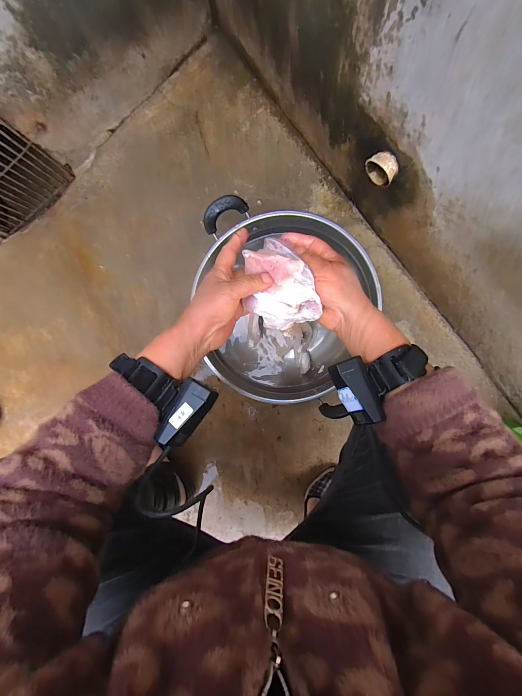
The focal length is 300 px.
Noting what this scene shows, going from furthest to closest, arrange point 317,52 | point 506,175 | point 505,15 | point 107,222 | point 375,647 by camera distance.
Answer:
point 107,222 → point 317,52 → point 506,175 → point 505,15 → point 375,647

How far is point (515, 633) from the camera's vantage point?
16.4 cm

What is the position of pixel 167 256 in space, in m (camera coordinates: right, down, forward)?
(-0.210, -0.207, 0.684)

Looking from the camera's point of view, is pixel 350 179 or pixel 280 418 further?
pixel 280 418

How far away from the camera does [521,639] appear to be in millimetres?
159

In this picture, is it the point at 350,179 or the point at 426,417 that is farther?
the point at 350,179

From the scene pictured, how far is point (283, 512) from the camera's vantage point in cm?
66.8

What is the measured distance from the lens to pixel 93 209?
2.281 ft

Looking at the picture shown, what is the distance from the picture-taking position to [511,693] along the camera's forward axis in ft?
0.435

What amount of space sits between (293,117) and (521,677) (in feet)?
2.538

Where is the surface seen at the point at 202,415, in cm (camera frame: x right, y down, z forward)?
(-5.9, 6.8, 30.6)

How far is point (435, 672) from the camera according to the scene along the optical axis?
0.158 m

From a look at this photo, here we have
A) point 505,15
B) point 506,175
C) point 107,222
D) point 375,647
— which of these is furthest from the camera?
point 107,222

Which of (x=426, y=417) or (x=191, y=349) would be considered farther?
(x=191, y=349)

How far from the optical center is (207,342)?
0.329 meters

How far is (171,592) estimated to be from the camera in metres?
0.210

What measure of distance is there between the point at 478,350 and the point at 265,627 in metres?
0.606

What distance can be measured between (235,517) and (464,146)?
75.0 centimetres

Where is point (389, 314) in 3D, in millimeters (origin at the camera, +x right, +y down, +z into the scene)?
(267, -68, 628)

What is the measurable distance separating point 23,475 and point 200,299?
0.210 metres

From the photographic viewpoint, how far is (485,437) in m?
0.264

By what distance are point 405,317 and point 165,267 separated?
1.748 feet

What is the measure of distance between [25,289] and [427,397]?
850 mm
